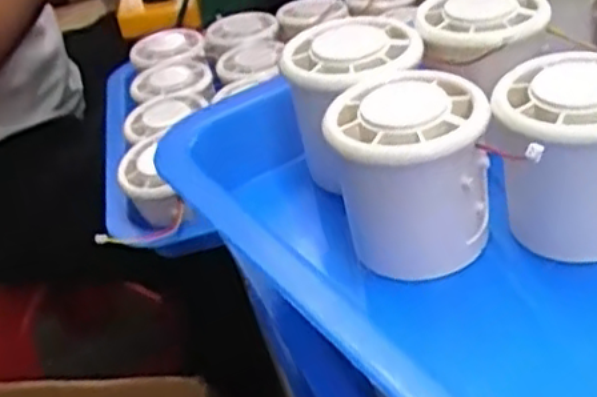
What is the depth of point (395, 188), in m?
0.283
